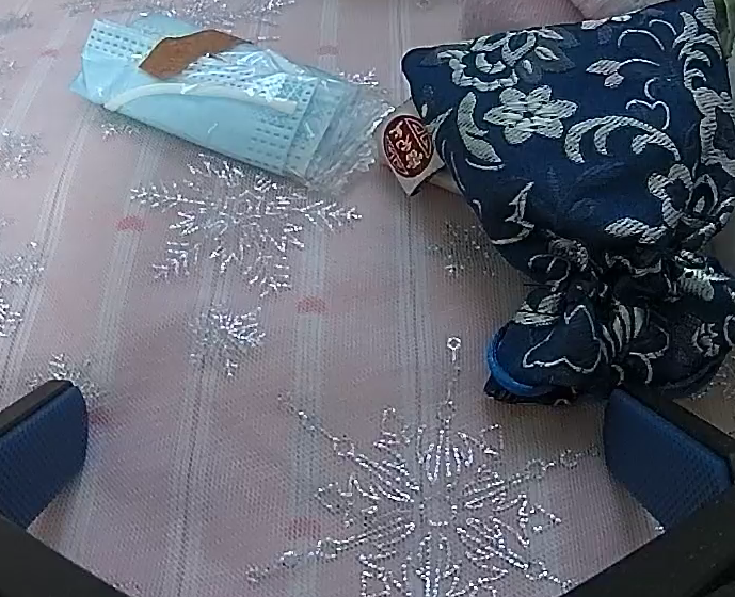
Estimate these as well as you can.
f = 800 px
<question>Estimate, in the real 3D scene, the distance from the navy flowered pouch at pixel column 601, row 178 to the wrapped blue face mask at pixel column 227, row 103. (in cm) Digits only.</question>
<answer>9.5</answer>
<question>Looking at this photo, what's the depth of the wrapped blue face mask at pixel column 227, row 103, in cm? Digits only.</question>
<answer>19.4</answer>
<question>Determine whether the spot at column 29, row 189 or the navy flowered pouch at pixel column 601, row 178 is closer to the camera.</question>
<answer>navy flowered pouch at pixel column 601, row 178</answer>
